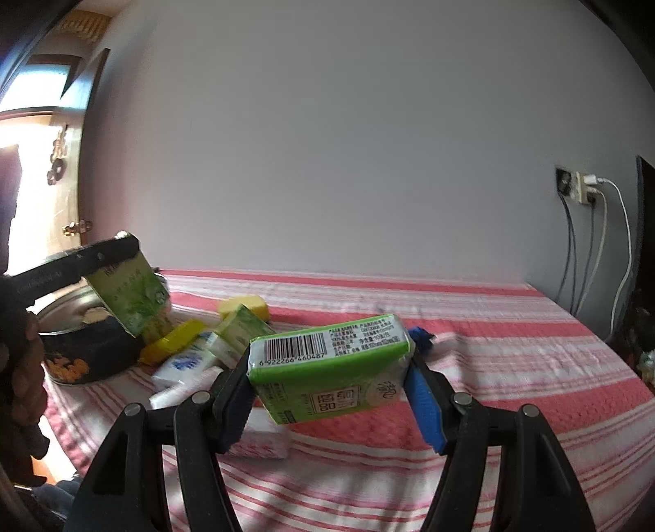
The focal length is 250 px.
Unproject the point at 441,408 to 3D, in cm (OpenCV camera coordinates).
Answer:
(3.5, 4.0, 6.6)

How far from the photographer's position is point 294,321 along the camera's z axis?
331 millimetres

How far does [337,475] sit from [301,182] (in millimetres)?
528

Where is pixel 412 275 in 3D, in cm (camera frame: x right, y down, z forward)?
(18.0, -1.4, 53.1)

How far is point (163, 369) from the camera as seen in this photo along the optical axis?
177 millimetres

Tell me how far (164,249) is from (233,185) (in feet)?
1.093

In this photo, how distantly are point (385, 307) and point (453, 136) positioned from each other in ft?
1.294

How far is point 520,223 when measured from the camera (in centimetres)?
43.8

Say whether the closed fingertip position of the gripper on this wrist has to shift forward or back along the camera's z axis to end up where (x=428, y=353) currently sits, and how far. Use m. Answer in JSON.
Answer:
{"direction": "forward", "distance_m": 0.105}

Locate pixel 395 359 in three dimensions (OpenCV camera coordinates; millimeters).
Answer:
(25, 30, 92)

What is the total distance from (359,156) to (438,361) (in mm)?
428

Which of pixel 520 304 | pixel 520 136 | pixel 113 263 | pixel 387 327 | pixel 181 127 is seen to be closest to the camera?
pixel 387 327

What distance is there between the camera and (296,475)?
0.390 feet

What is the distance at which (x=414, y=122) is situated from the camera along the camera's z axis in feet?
1.414

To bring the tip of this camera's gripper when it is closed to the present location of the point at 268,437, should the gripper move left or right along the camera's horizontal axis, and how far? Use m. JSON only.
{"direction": "left", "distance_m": 0.037}

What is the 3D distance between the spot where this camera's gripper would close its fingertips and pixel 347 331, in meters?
0.034

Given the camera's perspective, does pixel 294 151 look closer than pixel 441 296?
No

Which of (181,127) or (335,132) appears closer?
(335,132)

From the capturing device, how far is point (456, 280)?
19.12 inches

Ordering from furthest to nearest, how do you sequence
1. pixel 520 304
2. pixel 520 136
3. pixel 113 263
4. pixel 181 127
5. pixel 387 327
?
pixel 181 127, pixel 520 136, pixel 520 304, pixel 113 263, pixel 387 327

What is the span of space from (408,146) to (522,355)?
438mm

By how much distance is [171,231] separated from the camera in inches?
25.18

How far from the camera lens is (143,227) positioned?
2.189ft

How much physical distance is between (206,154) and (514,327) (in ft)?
2.486

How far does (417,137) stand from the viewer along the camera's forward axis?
441 millimetres

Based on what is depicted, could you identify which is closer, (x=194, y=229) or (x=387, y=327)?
(x=387, y=327)

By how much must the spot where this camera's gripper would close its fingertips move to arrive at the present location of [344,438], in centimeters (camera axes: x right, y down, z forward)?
(0.9, 7.1, 1.9)
